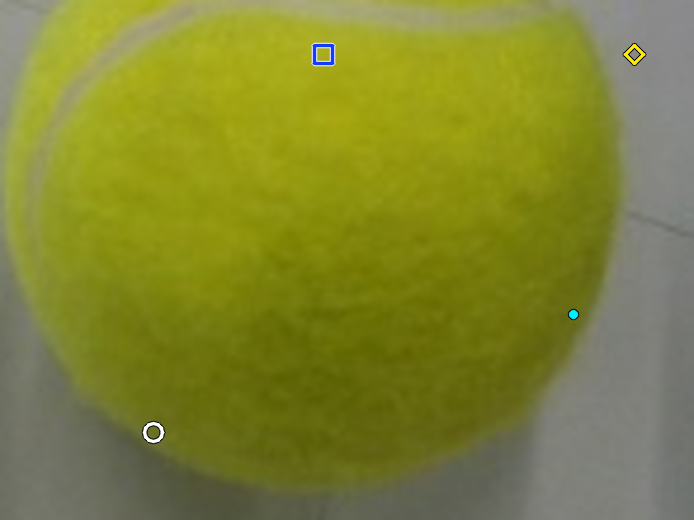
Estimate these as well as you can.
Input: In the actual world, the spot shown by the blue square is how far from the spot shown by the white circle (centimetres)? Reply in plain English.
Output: The distance from the spot shown by the blue square to the spot shown by the white circle is 3.9 cm.
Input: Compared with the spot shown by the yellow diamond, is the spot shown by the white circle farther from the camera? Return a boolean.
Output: false
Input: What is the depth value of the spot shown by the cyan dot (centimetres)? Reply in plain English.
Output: The spot shown by the cyan dot is at a depth of 10.0 cm.
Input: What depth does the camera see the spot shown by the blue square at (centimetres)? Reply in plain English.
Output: Seen from the camera, the spot shown by the blue square lies at a depth of 8.4 cm.
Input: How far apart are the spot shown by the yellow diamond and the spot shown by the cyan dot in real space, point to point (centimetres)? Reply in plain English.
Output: Taking depth into account, the spot shown by the yellow diamond and the spot shown by the cyan dot are 9.1 cm apart.
